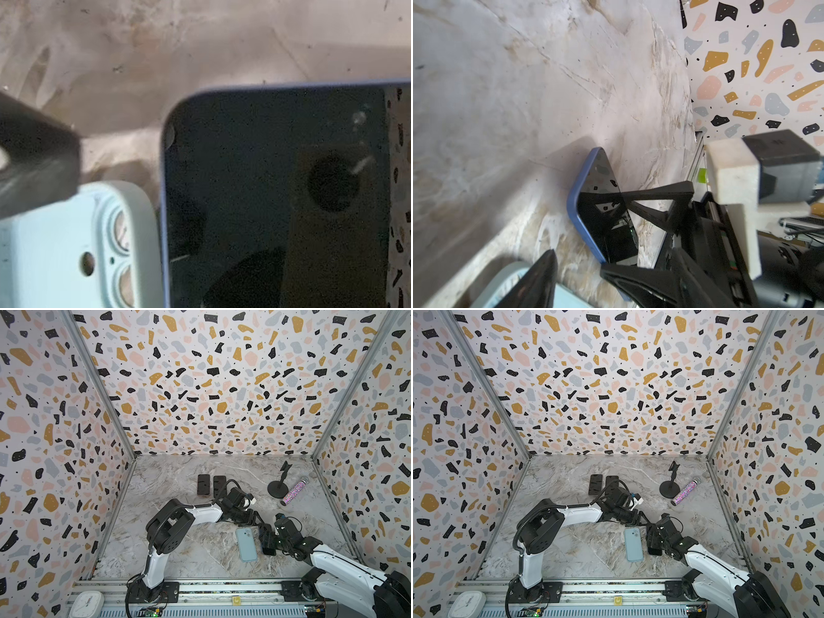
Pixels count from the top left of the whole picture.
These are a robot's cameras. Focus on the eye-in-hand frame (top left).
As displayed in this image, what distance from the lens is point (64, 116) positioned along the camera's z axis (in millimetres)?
175

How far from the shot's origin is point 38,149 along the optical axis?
0.358ft

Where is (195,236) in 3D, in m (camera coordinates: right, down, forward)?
(-0.001, 0.016, 0.092)

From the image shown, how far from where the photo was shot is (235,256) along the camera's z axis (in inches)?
3.49

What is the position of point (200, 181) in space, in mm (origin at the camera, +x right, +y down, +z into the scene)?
(0, 5, 93)

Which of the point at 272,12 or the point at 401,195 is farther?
the point at 272,12

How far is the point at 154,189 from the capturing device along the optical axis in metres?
0.147

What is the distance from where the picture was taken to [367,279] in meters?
0.079

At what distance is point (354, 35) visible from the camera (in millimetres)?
108

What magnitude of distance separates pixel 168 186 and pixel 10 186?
0.037 metres

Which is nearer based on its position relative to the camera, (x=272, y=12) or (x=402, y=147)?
(x=402, y=147)

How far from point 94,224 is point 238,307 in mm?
85

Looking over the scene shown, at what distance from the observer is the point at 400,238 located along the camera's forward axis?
0.256 ft

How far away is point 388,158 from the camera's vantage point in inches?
3.17

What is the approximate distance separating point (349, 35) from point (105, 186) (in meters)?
0.090

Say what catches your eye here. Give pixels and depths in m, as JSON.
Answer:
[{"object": "phone", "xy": [333, 213], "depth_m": 0.083}]

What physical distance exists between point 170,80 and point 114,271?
0.063 metres

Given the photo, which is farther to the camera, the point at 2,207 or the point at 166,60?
the point at 166,60
